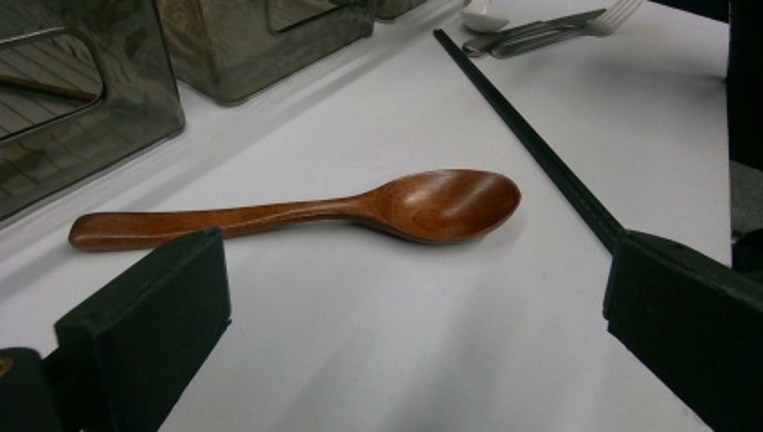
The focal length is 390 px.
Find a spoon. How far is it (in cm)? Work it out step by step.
Position in the image: (443, 206)
Opposite edges: (93, 213), (516, 204)
Span in the image = √((516 − 93)² + (213 − 204)²) = 423 px
True span ≈ 17.6 cm
Distance from the camera = focal length × true span ÷ span in the image = 390 × 17.6 ÷ 423 = 16.2 cm
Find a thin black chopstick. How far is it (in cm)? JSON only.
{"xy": [594, 213], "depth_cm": 19.9}
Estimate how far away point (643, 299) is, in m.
0.072
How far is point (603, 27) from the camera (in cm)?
36.6
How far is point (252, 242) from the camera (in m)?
0.164
